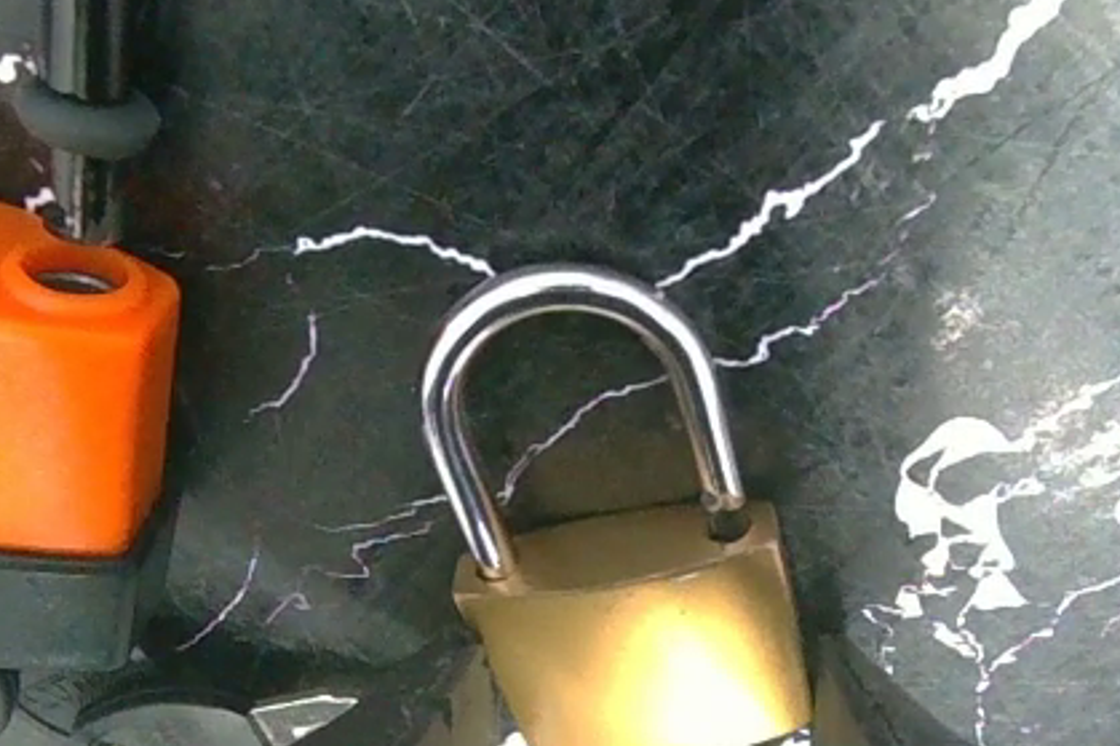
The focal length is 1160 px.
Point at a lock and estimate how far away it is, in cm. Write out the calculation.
Position in the image: (629, 613)
Edge pixels: (468, 543), (740, 488)
Size in the image = √((740 - 468)² + (543 - 488)²) = 278 px
Actual size ≈ 3.1 cm
Depth = focal length · actual size / size in the image = 1160 · 3.1 / 278 = 12.9 cm
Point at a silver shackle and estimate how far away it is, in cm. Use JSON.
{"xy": [560, 287], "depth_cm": 11.0}
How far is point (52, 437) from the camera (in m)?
0.102
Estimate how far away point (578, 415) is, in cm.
12.4
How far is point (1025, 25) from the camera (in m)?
0.095
